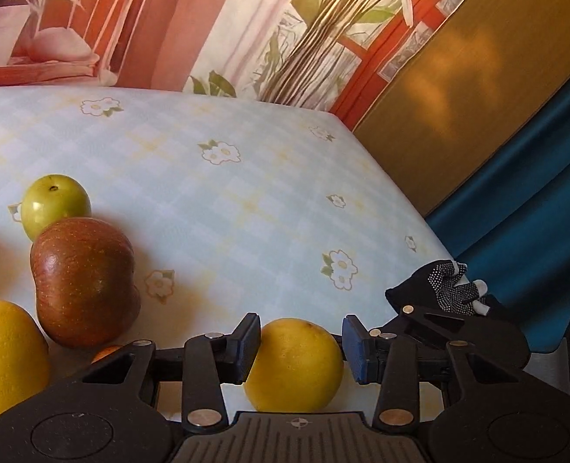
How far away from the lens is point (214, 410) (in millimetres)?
61

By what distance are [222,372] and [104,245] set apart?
0.266 ft

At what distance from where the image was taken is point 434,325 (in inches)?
6.92

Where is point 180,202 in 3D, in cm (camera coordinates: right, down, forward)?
(-8.4, -2.4, 25.2)

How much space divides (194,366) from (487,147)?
79.5 cm

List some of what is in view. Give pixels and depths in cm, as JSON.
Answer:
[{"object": "blue curtain", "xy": [568, 168], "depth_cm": 47.0}, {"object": "black dotted glove", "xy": [446, 287], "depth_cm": 34.8}]

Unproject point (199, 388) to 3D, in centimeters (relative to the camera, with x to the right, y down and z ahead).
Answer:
(-2.1, 3.7, 7.0)

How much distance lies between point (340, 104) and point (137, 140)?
0.448 m

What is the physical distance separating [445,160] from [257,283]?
2.104 ft

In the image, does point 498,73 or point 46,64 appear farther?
point 498,73

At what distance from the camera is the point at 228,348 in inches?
4.21

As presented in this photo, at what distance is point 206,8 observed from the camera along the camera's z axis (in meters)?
0.358

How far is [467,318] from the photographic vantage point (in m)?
0.173

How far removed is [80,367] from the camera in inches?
5.47

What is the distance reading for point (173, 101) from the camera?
340mm

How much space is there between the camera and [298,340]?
150 millimetres

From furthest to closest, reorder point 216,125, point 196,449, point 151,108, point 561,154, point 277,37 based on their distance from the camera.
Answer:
point 561,154 > point 277,37 > point 216,125 > point 151,108 > point 196,449

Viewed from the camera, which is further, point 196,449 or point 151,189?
point 151,189
